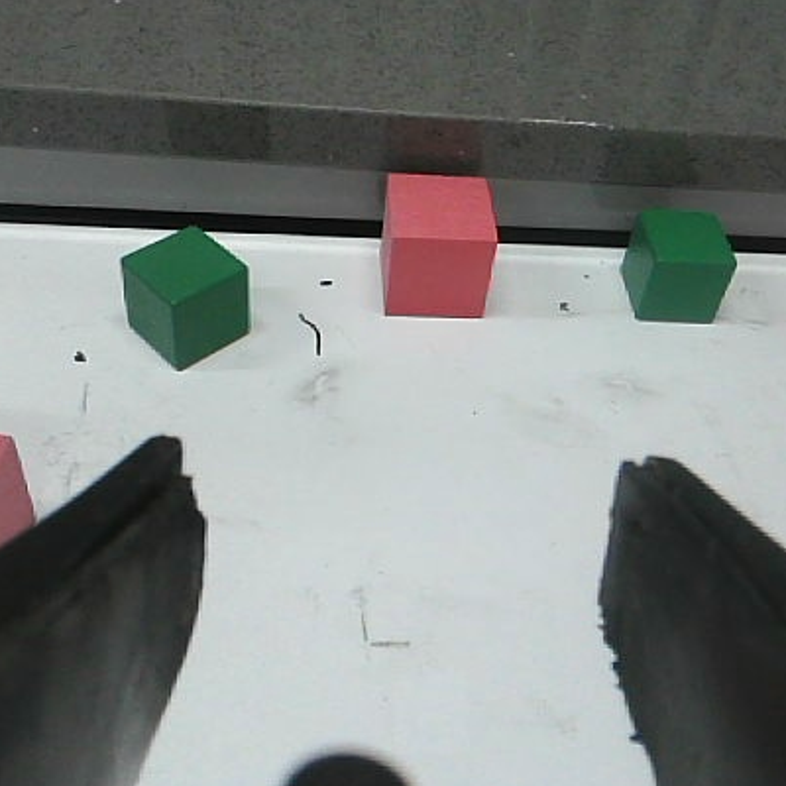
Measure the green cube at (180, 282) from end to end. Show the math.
Real size ~ 6.6 cm
Endpoints: (160, 240), (215, 351)
Size in the image = sqrt((215 - 160)**2 + (351 - 240)**2) = 124 px
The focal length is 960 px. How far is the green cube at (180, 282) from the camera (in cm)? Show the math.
Depth = focal length * real size / size in the image = 960 * 6.6 / 124 = 51.1 cm
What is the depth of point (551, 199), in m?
0.61
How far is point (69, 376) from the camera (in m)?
0.51
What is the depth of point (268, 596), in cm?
42.5
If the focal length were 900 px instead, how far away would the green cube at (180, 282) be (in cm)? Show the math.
Depth = focal length * real size / size in the image = 900 * 6.6 / 124 = 47.9 cm
